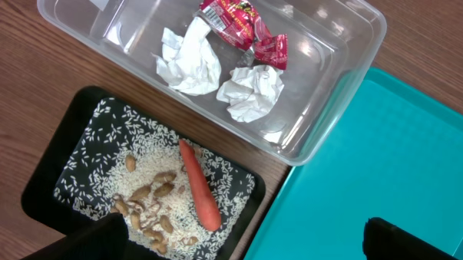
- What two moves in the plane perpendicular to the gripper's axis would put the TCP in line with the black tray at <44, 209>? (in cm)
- Left: 28.1cm, then down: 16.8cm
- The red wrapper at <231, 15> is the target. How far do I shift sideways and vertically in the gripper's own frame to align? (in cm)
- Left: 2.0cm, then up: 7.4cm
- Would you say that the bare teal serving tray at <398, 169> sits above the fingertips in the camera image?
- Yes
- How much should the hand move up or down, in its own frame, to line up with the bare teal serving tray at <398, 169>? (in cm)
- Down: 13.0cm
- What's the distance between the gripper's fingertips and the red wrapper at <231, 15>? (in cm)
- Roughly 29.3cm
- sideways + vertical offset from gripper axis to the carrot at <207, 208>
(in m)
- Left: 0.051m, then down: 0.154m
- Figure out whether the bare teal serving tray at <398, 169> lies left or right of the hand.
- Right
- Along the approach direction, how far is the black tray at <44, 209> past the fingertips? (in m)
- Roughly 0.193m
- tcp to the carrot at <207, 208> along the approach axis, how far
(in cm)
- Roughly 18.4cm
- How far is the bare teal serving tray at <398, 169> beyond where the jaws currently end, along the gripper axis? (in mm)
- Roughly 240mm
